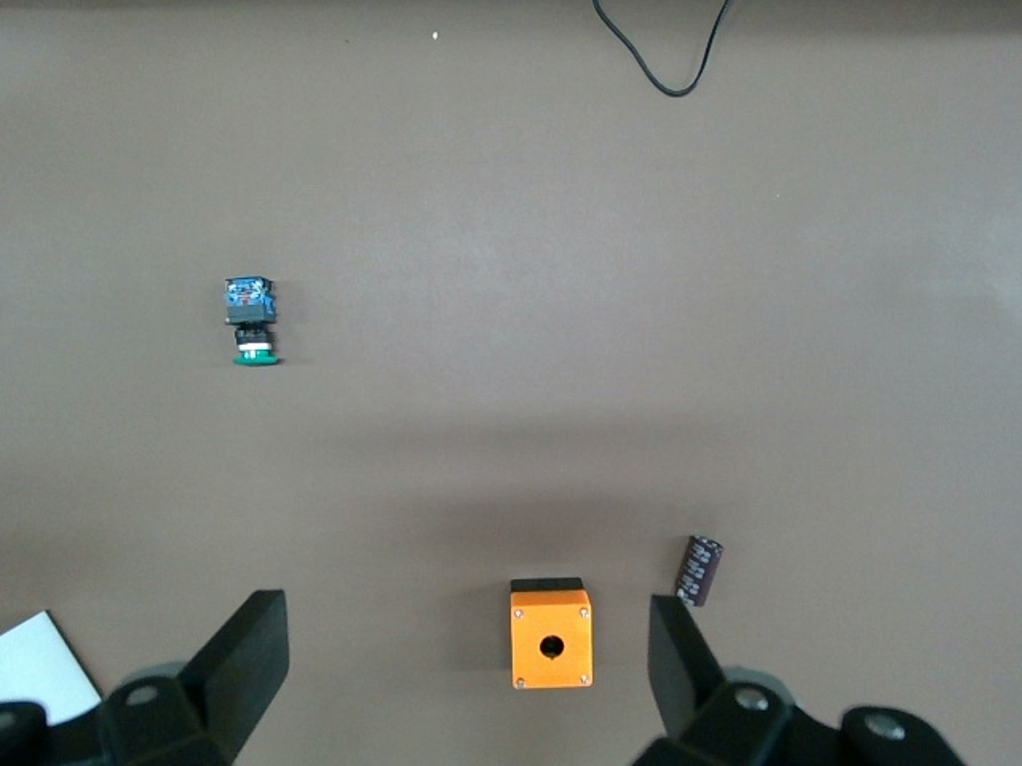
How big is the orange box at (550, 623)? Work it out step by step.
Actual size: about 9.6 cm
Edges: (550, 578), (552, 686)
Apparent size = sqrt((552 - 550)^2 + (686 - 578)^2) = 108 px
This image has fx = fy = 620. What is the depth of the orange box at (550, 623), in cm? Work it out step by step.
Distance from the camera = focal length * actual size / apparent size = 620 * 9.6 / 108 = 55.1 cm
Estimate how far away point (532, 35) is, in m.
0.567
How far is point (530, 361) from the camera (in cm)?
59.3
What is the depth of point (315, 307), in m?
0.584
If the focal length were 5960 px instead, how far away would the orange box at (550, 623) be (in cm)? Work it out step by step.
Distance from the camera = focal length * actual size / apparent size = 5960 * 9.6 / 108 = 529.8 cm
